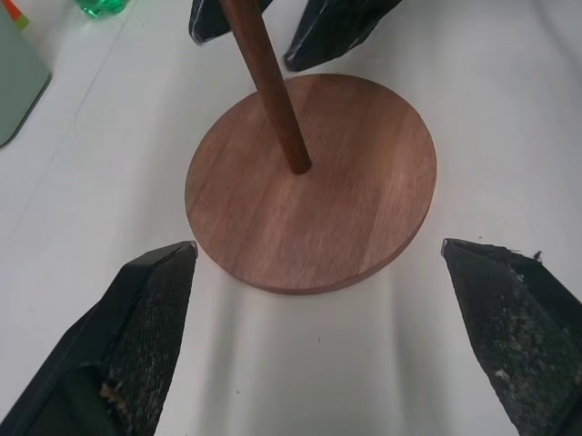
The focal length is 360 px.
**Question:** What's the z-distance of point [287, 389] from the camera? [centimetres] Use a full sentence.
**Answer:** Point [287, 389] appears at a camera distance of 16.3 cm.

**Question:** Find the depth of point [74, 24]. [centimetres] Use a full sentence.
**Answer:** Point [74, 24] has a depth from the camera of 34.9 cm.

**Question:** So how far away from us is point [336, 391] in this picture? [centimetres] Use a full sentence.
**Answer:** Point [336, 391] is at a depth of 15.8 cm.

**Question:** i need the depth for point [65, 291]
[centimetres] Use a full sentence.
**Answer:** Along the camera's viewing axis, point [65, 291] is 21.6 cm out.

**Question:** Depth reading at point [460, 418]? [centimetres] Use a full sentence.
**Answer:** The depth of point [460, 418] is 14.2 cm.

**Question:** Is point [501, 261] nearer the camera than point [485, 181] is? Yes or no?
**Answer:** yes

